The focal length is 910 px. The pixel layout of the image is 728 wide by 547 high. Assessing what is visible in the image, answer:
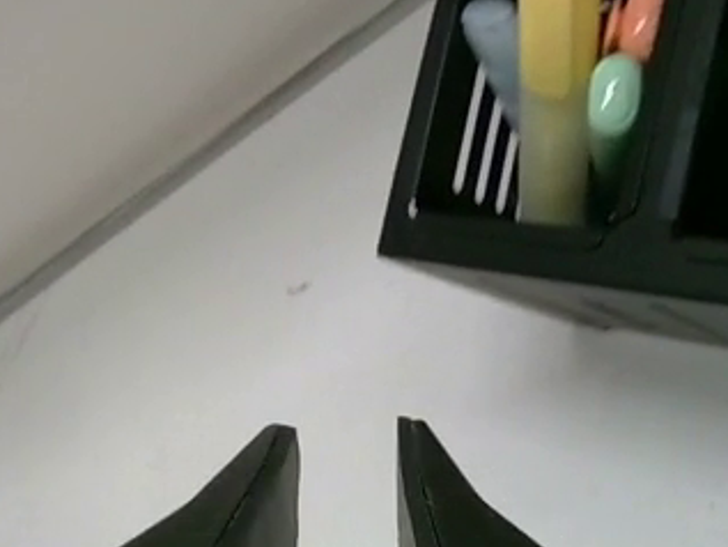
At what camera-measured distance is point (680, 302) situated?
8.92 inches

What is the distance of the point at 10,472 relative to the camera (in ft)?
2.304

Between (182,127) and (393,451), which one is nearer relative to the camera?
(393,451)

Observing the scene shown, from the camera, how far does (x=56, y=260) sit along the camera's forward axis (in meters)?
0.723

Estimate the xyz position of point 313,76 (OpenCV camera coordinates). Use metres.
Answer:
(-0.030, -0.118, 0.558)

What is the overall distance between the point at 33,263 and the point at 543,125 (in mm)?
562

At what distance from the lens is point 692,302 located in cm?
22.3

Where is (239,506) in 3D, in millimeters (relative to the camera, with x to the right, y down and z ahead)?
(-14, 27, 103)

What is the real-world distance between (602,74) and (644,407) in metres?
0.161

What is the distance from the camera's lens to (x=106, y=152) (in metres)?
0.622

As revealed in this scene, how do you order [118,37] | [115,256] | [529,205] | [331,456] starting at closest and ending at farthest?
1. [529,205]
2. [331,456]
3. [118,37]
4. [115,256]

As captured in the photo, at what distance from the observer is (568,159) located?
29.1 cm

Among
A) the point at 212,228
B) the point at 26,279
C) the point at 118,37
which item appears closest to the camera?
the point at 118,37

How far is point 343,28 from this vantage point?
54.9cm

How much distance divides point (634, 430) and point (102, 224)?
1.503 ft

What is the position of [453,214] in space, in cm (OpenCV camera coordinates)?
(2.8, -1.8, 28.1)

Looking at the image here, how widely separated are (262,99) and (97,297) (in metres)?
0.200

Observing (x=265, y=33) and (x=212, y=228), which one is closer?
(x=265, y=33)

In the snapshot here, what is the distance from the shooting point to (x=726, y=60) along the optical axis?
0.238 m

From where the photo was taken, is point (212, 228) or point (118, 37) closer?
point (118, 37)

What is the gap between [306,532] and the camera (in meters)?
0.472

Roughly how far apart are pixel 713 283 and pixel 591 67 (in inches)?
3.20

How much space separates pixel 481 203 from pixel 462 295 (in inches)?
4.91
